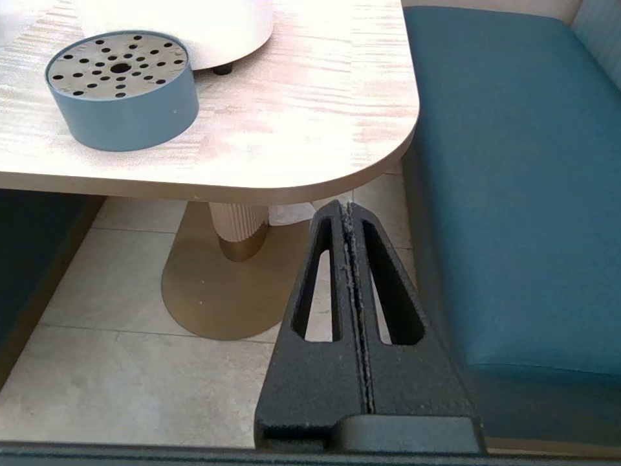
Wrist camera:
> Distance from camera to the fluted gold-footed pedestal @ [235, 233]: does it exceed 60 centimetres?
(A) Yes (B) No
(A) Yes
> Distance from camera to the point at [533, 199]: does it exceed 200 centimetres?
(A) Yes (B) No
(B) No
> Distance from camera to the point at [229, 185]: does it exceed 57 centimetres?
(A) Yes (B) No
(B) No
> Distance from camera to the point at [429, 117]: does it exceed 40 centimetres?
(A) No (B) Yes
(B) Yes
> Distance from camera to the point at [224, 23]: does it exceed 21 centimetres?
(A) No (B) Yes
(B) Yes
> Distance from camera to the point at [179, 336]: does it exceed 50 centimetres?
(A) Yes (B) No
(A) Yes
